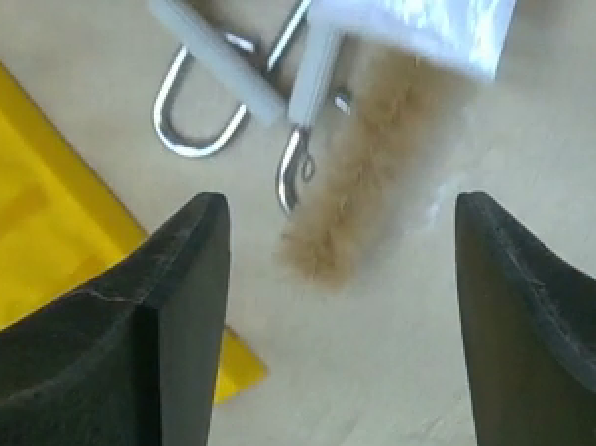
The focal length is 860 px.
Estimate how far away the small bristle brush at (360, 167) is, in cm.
26.8
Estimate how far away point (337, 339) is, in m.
0.305
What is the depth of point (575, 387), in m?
0.070
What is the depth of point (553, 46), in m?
0.254
